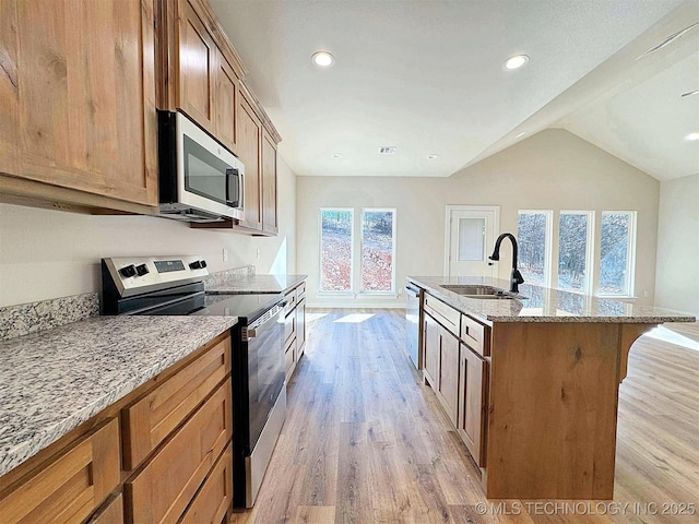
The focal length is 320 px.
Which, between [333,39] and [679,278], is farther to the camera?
[679,278]

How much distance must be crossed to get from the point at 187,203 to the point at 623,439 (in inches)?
115

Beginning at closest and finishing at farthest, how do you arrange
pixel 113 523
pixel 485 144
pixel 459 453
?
pixel 113 523 < pixel 459 453 < pixel 485 144

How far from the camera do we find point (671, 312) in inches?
57.6

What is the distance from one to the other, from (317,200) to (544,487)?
552 cm

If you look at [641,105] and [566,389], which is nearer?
[566,389]

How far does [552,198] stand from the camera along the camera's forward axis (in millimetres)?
6320

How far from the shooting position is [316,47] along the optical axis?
218 centimetres

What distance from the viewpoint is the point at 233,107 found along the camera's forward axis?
200 centimetres

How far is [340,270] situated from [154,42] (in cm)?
527

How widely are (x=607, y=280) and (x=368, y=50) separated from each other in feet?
22.9

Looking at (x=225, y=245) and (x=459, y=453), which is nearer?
(x=459, y=453)

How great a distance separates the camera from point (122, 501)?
732 mm

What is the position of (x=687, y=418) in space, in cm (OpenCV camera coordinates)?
(243, 113, 229)

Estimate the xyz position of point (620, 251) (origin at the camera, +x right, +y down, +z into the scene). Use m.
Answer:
(5.57, -0.21, 6.56)

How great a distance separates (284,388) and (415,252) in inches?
183

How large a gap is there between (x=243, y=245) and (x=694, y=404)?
13.5 ft

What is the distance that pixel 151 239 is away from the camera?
5.85ft

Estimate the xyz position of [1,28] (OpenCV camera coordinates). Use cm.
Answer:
(-75, -50, 69)

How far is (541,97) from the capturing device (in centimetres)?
292

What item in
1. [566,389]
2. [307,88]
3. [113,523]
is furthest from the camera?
[307,88]

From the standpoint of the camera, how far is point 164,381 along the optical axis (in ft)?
2.91

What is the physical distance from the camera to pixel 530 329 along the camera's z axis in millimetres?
1517
